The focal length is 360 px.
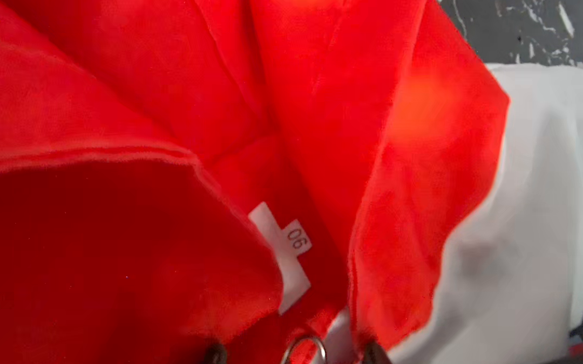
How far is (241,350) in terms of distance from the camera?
9.4 cm

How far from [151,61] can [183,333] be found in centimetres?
5.9

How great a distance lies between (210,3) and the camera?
0.090 metres

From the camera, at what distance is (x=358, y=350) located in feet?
0.325

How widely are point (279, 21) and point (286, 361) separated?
0.261 feet

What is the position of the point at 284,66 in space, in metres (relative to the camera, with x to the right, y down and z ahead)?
(-0.002, -0.028, 0.091)

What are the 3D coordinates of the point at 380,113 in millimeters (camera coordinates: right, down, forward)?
(21, -15, 85)

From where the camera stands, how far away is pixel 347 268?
0.096 m

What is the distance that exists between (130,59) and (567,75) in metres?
0.201

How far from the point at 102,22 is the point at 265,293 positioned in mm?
69

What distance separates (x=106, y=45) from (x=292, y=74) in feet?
0.140

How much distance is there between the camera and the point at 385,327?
106 mm

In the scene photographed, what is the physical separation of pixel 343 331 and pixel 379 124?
0.055 metres

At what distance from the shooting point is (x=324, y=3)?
0.287 ft

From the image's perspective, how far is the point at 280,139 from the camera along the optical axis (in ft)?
0.327

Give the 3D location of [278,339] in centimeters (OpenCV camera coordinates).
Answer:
(-0.3, 3.8, 9.6)

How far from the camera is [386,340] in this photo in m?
0.107

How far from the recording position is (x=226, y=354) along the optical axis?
9.2 centimetres
